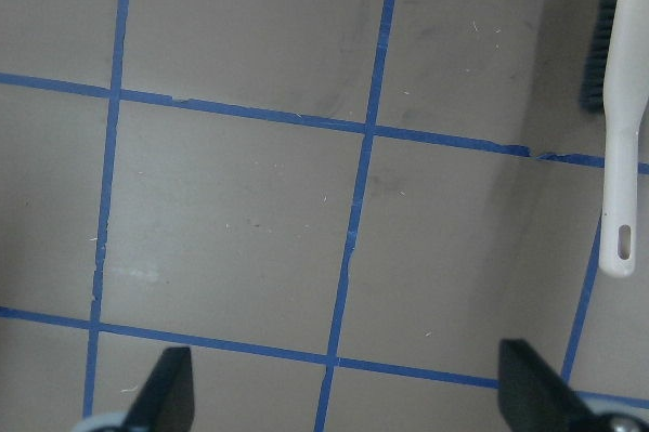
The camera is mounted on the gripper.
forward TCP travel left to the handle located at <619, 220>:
9.6 inches
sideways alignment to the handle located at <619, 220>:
9.4 inches to the right
